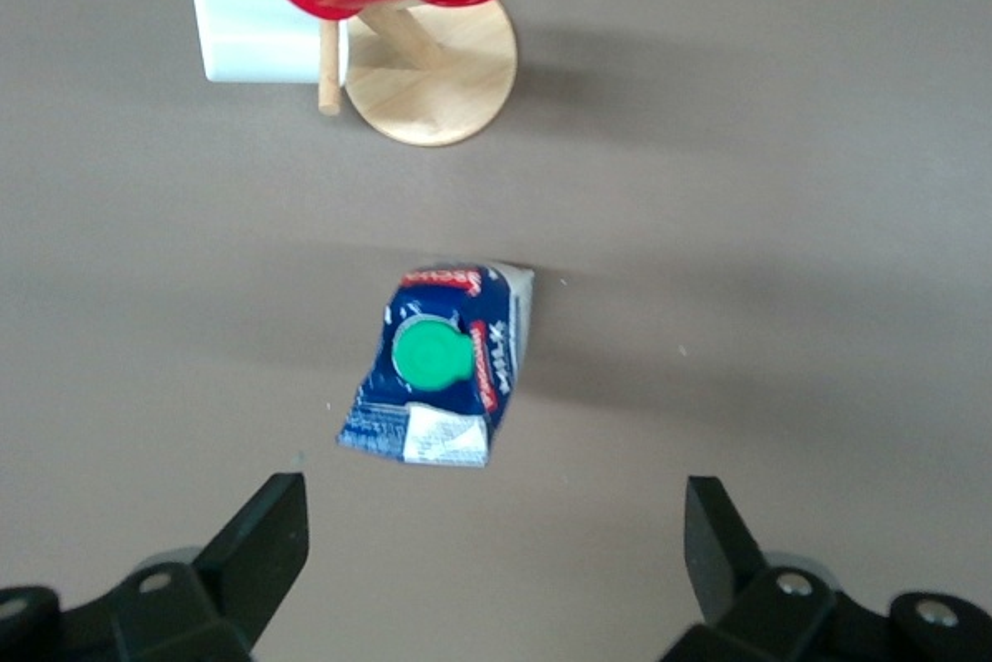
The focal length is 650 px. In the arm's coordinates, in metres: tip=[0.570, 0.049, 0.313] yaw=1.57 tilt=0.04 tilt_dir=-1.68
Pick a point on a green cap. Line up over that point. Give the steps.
Green cap: at (433, 355)
Going straight down, the gripper lands at: (540, 318)
Error right in the image: about -0.041 m
Error up in the image: about 0.015 m, ignoring height (the point only appears below the landing spot because of the viewpoint)
Image right, in the arm's axes = (cos(yaw), sin(yaw)) = (cos(1.57), sin(1.57)) = (0.001, 1.000)
Image up, in the arm's axes = (-sin(yaw), cos(yaw)) = (-1.000, 0.001)
Move = error right * image right + error up * image up = -0.041 * (0.001, 1.000) + 0.015 * (-1.000, 0.001) = (-0.015, -0.041) m
Target = tip + move = (0.570, 0.049) + (-0.015, -0.041) = (0.555, 0.008) m
Length of the move = sqrt((-0.015)^2 + (-0.041)^2) = 0.044 m
Lined up before moving (within 0.02 m)? 0.044 >= 0.02, so no
